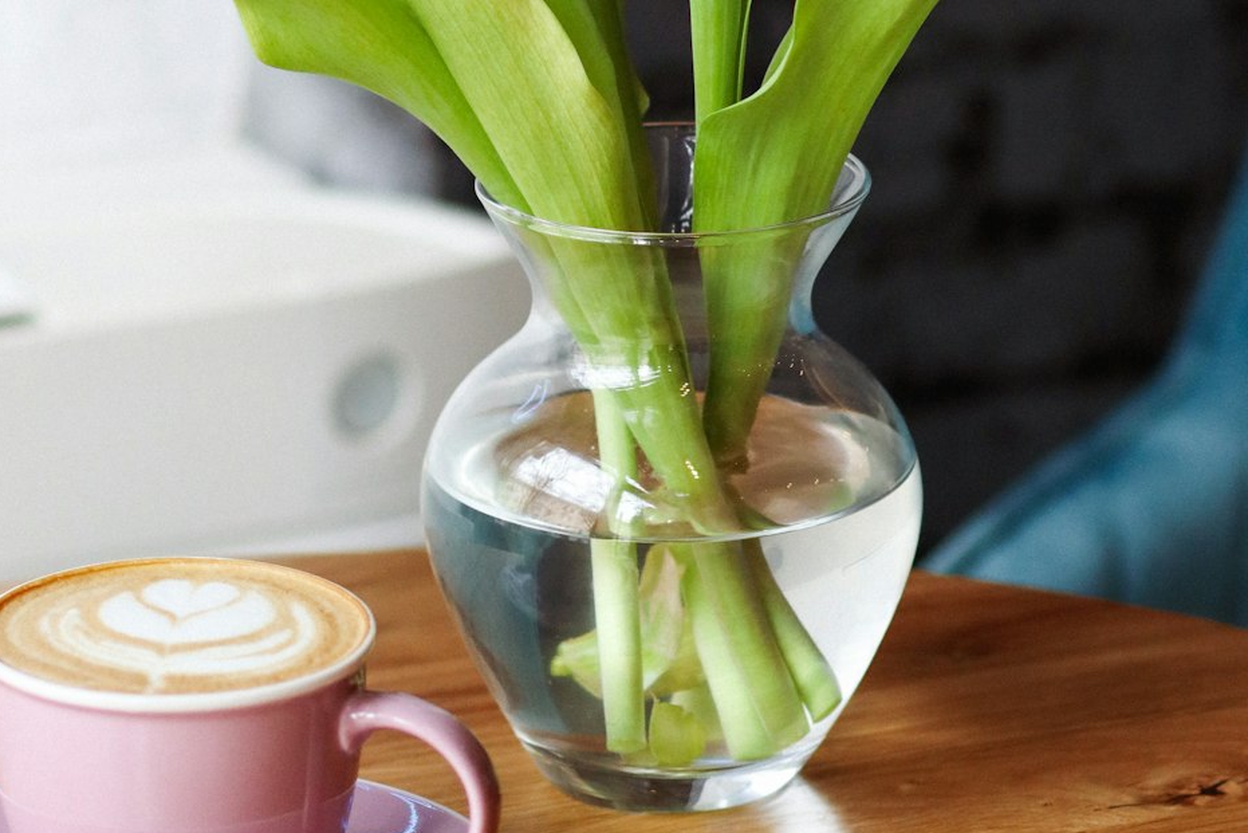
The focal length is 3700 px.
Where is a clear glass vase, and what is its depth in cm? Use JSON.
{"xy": [672, 505], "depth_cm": 90.5}
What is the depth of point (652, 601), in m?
0.908
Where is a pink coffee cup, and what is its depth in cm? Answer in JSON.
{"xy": [207, 809], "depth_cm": 81.6}
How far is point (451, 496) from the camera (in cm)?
93.1
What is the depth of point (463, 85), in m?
0.900
